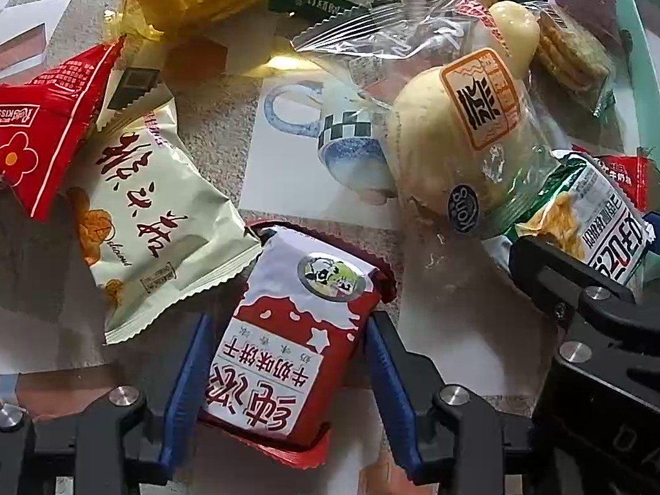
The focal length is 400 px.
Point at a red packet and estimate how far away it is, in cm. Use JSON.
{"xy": [33, 126], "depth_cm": 11.9}
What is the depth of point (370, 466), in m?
0.123
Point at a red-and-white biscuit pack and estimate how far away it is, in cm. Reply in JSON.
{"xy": [287, 345], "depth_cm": 11.2}
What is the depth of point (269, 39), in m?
0.175
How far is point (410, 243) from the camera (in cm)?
14.8
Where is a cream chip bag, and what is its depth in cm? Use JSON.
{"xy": [158, 237], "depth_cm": 13.1}
